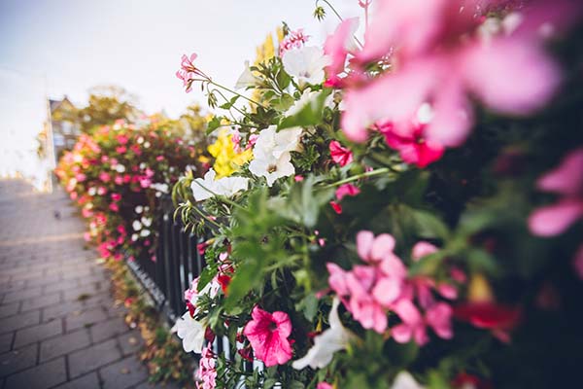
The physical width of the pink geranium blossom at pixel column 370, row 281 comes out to 0.08 metres.
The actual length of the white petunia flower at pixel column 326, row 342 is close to 0.08 metres.
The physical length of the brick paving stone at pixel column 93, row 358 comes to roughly 0.17 metres.
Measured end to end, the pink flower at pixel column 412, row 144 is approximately 0.06 metres.
